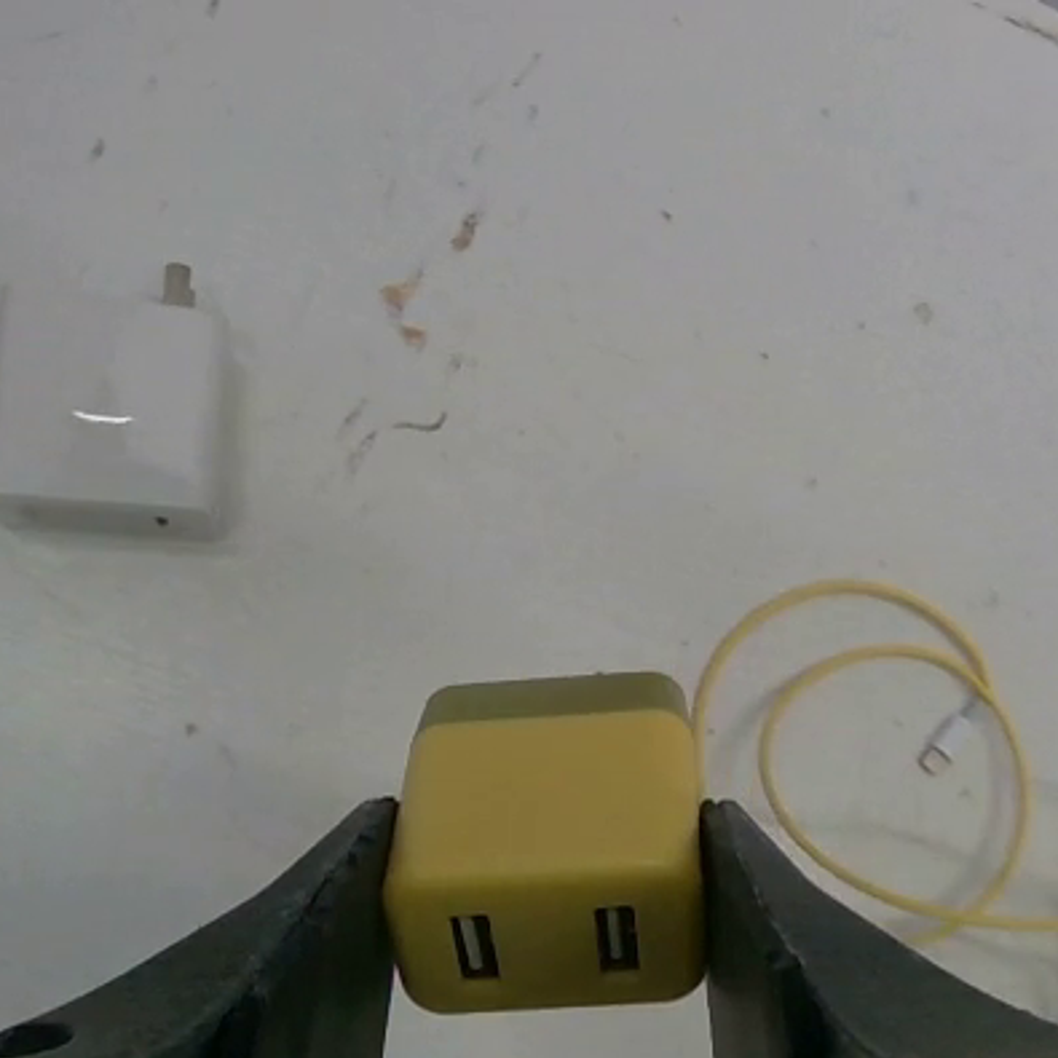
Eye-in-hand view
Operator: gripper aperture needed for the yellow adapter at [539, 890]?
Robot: Around 37 mm.
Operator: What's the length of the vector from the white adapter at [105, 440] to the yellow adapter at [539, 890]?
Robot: Around 195 mm.
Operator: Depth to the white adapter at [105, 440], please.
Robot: Around 258 mm.
